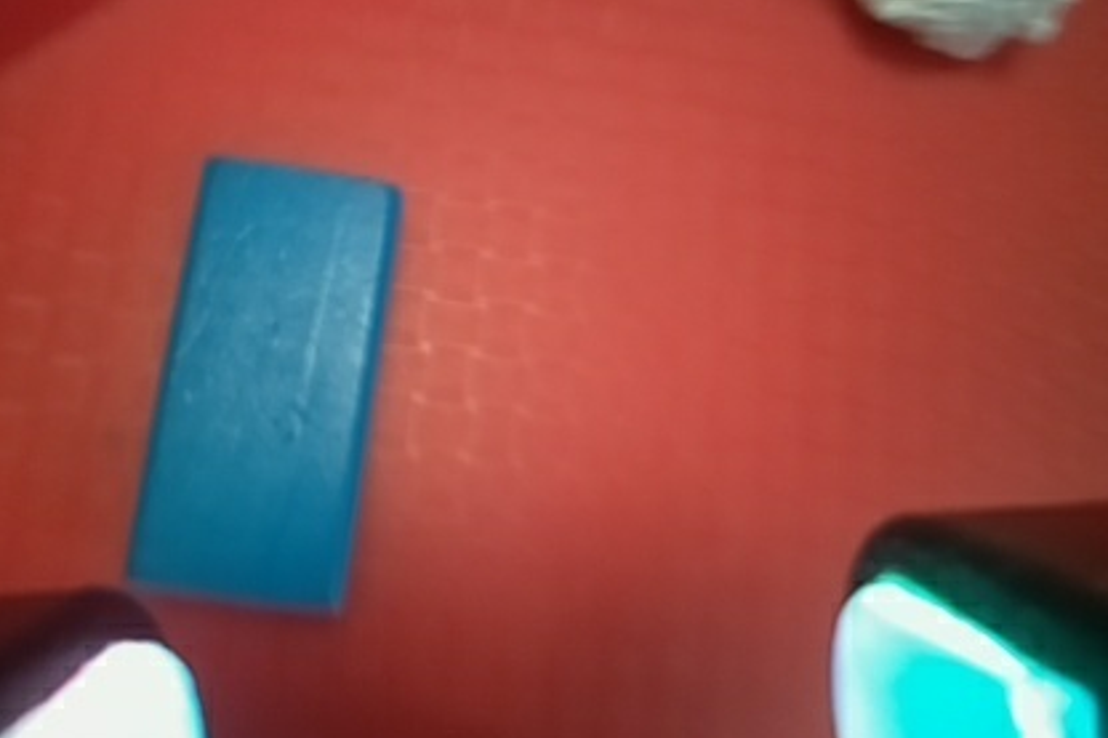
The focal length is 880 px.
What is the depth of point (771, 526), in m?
0.149
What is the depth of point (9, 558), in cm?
12.7
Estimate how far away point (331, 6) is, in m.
0.149
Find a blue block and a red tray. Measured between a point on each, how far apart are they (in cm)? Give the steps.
Blue block: pixel (251, 486), depth ≈ 12.4 cm
Red tray: pixel (768, 278), depth ≈ 15.6 cm
Gap in the image plane ≈ 8.7 cm
Depth gap = 15.6 - 12.4 = 3.2 cm
Total distance = √(gap in the image plane² + depth gap²) = √(8.7² + 3.2²) = 9.3 cm
